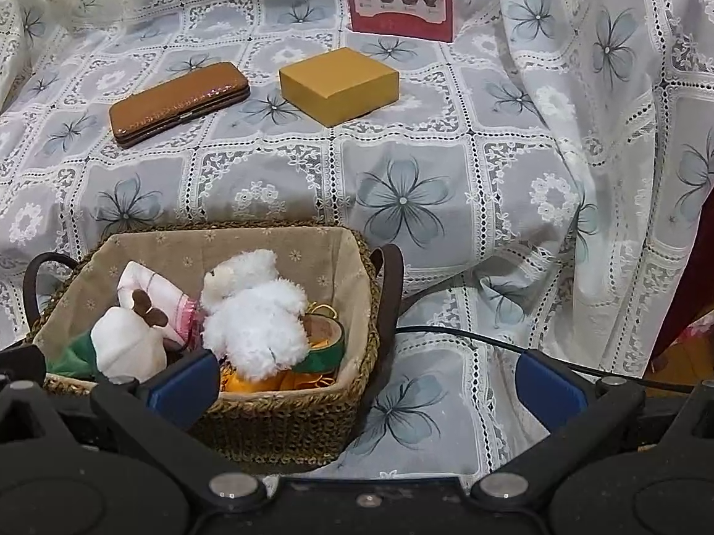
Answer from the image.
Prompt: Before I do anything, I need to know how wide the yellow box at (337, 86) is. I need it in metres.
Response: 0.100 metres.

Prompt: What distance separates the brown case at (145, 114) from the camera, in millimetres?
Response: 419 millimetres.

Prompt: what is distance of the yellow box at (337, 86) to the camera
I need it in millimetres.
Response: 398 millimetres.

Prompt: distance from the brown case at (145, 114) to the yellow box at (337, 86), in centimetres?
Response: 20.1 centimetres.

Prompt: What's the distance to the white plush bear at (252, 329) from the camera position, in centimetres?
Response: 26.6 centimetres.

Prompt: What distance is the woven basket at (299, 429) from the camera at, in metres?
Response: 0.235 metres.

